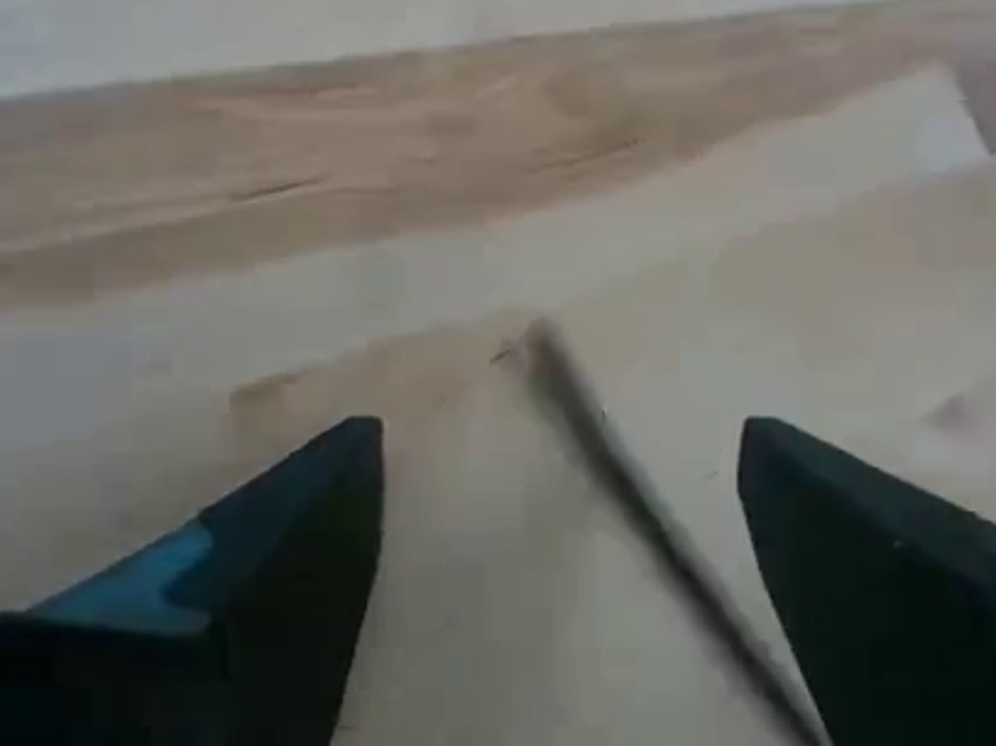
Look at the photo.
[request] how far the short thin dark strip from gripper fingers
[reply] 1.7 centimeters
